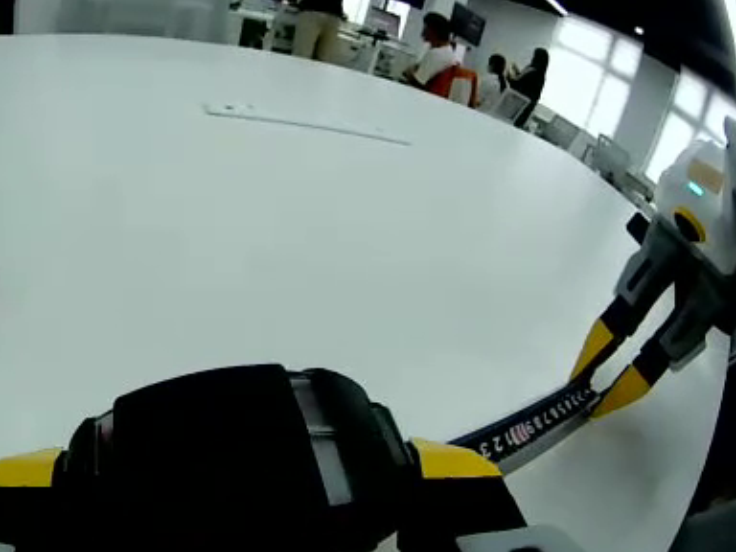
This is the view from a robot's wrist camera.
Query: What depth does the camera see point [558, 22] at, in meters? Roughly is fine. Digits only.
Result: 5.09
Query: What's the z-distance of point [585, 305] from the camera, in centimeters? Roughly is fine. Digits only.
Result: 38
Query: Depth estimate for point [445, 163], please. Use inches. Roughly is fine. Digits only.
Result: 22
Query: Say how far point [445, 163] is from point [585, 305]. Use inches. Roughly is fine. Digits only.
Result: 11
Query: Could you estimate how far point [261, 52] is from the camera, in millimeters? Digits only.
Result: 804
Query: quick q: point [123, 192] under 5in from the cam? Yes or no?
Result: no
